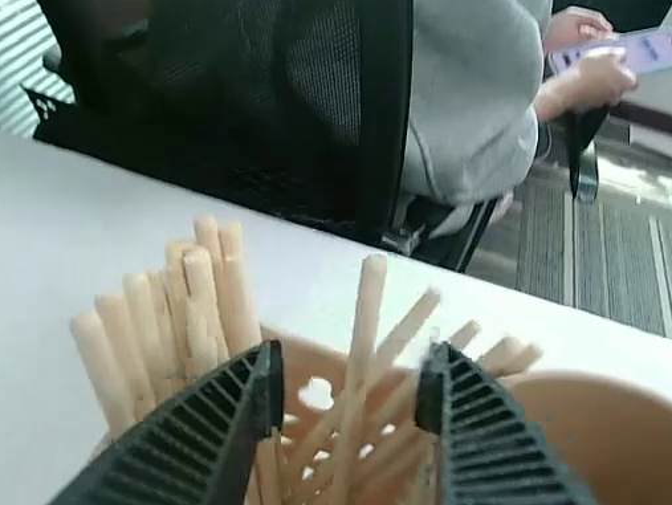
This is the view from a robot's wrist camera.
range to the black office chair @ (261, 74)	47.8 cm
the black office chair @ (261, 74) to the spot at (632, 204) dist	165.5 cm
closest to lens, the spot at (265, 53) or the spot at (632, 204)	the spot at (265, 53)
